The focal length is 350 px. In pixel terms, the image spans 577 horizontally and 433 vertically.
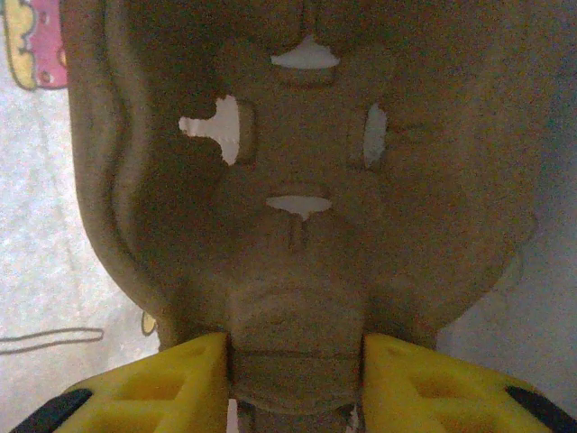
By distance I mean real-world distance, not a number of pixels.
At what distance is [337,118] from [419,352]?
0.236ft

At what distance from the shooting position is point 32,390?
161mm

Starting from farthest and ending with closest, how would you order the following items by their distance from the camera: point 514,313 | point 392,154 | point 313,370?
1. point 514,313
2. point 392,154
3. point 313,370

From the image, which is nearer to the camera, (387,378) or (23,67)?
(387,378)

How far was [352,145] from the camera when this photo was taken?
11.4cm

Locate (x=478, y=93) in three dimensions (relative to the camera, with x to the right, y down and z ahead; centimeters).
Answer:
(4.3, -2.9, 8.0)

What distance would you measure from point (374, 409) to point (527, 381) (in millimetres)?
108

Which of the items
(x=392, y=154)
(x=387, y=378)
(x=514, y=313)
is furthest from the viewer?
(x=514, y=313)

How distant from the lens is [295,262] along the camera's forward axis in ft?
0.302

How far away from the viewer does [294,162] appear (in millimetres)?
116

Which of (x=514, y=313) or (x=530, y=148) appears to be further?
(x=514, y=313)

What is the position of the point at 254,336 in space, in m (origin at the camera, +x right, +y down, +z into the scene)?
(-0.009, 0.028, 0.087)

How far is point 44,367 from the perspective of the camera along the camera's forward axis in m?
0.157

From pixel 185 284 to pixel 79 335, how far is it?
0.094 m

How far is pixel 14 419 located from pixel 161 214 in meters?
0.156

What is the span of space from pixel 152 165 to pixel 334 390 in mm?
72

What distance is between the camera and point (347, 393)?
0.290 ft

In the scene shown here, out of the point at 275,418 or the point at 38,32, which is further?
the point at 38,32

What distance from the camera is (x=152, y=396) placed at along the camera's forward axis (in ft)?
0.233

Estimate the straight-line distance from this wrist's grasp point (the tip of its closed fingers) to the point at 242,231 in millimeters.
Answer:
38

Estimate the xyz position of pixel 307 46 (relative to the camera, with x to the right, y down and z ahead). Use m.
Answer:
(0.005, -0.052, 0.105)

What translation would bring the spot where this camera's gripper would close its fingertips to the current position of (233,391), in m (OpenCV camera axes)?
(-0.016, 0.009, -0.004)

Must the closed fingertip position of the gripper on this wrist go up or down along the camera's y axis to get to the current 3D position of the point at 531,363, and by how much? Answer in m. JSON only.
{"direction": "down", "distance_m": 0.024}

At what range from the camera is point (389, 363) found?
7.2 centimetres

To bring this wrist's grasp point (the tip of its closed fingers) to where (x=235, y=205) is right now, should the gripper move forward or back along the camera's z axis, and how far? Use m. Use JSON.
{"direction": "forward", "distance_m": 0.021}

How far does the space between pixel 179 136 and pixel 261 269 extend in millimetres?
41

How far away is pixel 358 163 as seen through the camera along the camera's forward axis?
11.5 centimetres
